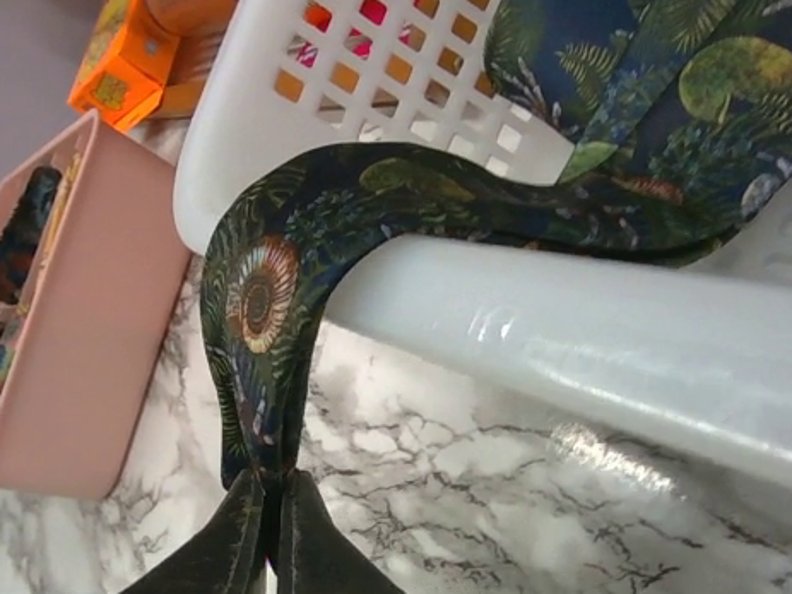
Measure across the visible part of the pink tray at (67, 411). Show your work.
True size ≈ 21.2 cm
Opposite edges: (4, 486), (121, 135)
Apparent size = √((121 − 4)² + (486 − 135)²) = 370 px
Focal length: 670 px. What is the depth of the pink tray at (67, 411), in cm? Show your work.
Depth = focal length × true size ÷ apparent size = 670 × 21.2 ÷ 370 = 38.4 cm
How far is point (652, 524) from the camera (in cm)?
16.3
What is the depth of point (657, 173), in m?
0.14
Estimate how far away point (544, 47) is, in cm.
16.7
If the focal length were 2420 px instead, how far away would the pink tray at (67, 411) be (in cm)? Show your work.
Depth = focal length × true size ÷ apparent size = 2420 × 21.2 ÷ 370 = 138.7 cm
